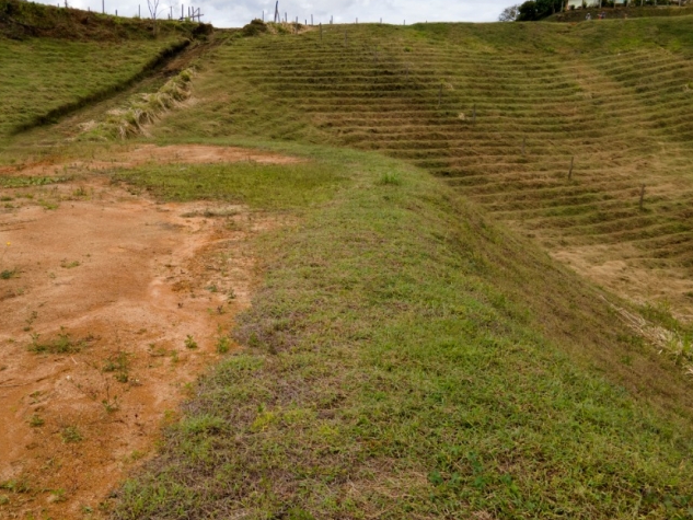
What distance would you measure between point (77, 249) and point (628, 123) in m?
27.3

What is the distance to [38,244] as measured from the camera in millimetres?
7843

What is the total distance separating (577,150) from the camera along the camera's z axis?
26330 mm

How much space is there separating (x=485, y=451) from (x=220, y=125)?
66.1ft

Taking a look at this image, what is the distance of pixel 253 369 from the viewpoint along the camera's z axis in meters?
5.34

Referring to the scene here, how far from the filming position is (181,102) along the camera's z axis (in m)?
23.5

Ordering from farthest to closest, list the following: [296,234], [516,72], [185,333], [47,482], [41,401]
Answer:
[516,72] > [296,234] > [185,333] > [41,401] > [47,482]

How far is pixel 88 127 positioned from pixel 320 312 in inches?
639

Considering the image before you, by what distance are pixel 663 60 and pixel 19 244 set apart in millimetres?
35534

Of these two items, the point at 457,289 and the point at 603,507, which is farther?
the point at 457,289

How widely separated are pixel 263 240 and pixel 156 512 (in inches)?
234

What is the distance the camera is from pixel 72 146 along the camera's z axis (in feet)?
53.1

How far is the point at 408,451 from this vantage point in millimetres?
4320

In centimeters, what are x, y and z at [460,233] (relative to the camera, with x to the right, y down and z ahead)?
(207, -46, 1134)

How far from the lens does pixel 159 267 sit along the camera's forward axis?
7753 mm

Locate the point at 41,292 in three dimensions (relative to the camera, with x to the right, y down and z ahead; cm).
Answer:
(-347, 37, 638)

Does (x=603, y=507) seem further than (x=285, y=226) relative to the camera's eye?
No

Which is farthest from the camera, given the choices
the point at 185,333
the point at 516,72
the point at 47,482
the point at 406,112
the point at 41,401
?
the point at 516,72

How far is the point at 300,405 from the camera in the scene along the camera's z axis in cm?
476

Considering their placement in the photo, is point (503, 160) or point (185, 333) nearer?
point (185, 333)

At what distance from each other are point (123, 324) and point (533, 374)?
413cm

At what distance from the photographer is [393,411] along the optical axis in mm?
4760

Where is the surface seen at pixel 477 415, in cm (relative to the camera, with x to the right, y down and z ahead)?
(105, 126, 485)
